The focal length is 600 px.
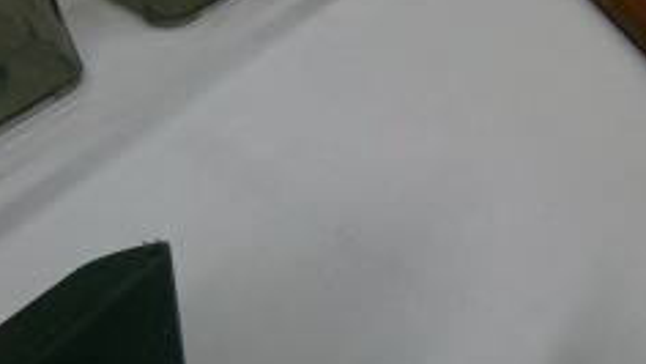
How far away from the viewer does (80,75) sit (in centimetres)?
20.3

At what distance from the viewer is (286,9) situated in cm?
23.1

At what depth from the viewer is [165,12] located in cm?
21.8

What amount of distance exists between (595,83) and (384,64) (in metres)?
0.076

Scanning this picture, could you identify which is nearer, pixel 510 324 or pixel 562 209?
pixel 510 324

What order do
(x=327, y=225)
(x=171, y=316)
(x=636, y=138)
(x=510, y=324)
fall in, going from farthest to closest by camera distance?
1. (x=636, y=138)
2. (x=327, y=225)
3. (x=510, y=324)
4. (x=171, y=316)

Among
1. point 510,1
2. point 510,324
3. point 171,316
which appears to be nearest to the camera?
point 171,316

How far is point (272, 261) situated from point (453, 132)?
0.072 meters

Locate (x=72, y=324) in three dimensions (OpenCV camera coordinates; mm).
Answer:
(-27, 16, 69)

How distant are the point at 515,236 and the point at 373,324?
4.8cm

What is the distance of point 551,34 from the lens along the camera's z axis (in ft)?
0.726

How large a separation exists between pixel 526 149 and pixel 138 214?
115 mm

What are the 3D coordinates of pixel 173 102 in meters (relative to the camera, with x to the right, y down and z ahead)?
(-0.045, -0.024, 0.197)

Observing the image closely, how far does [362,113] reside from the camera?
0.634ft

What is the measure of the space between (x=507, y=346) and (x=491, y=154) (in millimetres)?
65

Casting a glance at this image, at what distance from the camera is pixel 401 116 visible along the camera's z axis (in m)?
0.192

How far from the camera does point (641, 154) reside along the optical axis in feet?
0.588

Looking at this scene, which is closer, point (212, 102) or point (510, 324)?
point (510, 324)

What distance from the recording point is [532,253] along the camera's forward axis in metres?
0.156

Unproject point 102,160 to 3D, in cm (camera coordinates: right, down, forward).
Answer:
(-6.2, -0.6, 18.1)

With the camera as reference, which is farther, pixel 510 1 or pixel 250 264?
pixel 510 1

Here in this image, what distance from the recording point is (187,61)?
8.29 inches

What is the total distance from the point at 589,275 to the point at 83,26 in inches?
7.34
